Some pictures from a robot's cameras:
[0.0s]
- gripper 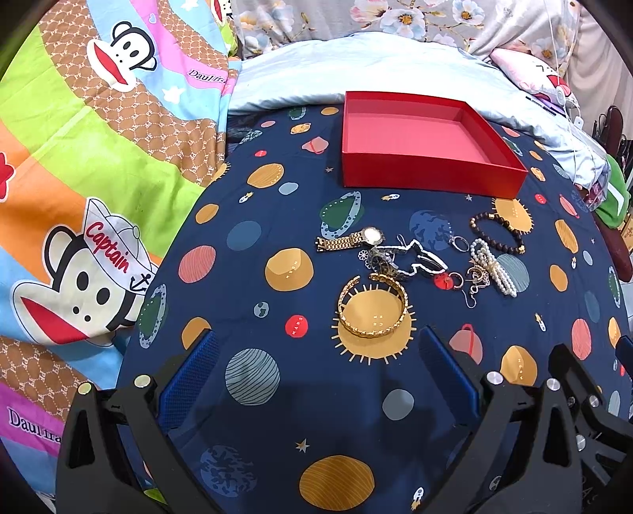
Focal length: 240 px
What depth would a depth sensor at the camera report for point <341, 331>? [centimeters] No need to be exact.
19cm, roughly.
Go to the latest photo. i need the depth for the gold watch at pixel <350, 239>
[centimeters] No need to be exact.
23cm, roughly.
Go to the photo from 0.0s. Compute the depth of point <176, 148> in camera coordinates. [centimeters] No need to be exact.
Somewhere near 35cm.
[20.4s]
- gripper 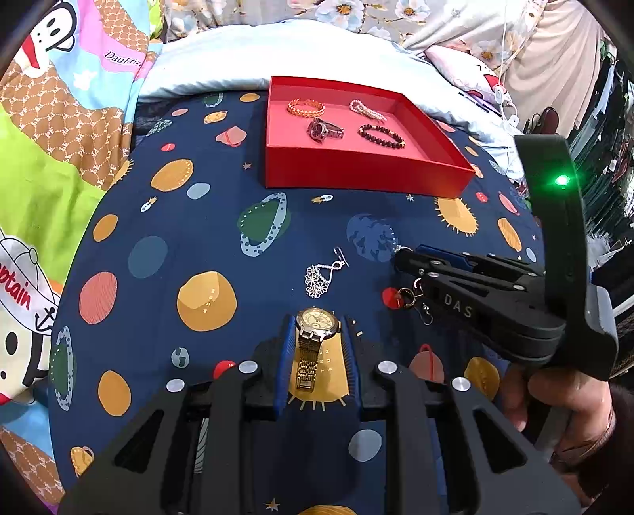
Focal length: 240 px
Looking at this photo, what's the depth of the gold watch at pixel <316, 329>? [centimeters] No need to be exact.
Maybe 11cm.
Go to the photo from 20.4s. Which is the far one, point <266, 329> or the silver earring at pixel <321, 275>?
The silver earring at pixel <321, 275> is farther.
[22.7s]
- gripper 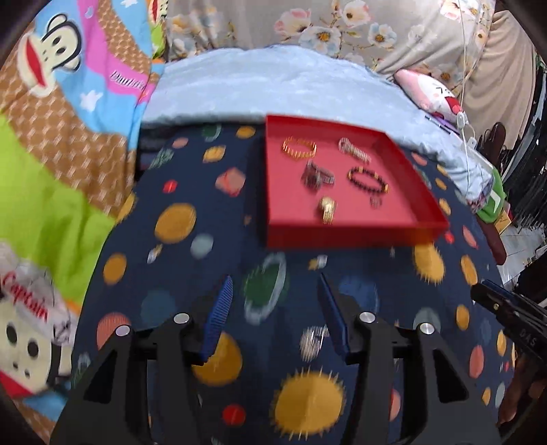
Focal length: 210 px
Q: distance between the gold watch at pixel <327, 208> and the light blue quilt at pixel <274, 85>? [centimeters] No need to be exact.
Just about 42cm.
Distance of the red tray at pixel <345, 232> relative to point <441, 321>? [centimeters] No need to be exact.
18cm
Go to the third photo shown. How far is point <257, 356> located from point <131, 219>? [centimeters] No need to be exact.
Around 22cm.
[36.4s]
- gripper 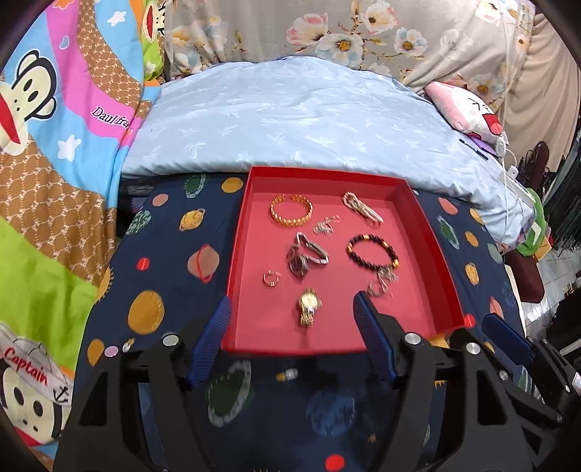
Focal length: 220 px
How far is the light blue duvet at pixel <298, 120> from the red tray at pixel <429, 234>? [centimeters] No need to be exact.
Close to 35cm.
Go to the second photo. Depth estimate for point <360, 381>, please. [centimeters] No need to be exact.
Looks like 7cm.
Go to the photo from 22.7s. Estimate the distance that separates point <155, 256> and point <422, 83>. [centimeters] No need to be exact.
Somewhere around 124cm.
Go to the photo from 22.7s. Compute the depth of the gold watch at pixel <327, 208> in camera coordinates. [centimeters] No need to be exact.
25cm or so.
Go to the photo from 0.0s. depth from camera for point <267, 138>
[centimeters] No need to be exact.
Estimated at 39cm.
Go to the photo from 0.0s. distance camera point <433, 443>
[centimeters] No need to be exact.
About 13cm from the camera.
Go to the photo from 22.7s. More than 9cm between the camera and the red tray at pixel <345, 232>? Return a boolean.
True
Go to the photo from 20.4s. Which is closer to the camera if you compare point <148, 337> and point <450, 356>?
It looks like point <148, 337> is nearer.
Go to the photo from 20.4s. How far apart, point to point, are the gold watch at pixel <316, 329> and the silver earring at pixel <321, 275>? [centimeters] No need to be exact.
Approximately 8cm.
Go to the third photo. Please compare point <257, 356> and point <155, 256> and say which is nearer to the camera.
Point <257, 356>, I think.
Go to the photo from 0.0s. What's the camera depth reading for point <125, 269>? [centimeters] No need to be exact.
Around 26cm.
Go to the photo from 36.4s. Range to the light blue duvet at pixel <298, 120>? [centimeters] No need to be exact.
Around 44cm.
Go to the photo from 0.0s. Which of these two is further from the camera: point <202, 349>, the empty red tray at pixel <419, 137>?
The empty red tray at pixel <419, 137> lies farther out.
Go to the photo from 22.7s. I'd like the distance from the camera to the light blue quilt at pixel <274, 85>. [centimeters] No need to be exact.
It's roughly 48cm from the lens.
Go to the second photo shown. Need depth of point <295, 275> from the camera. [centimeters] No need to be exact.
The depth is 19cm.
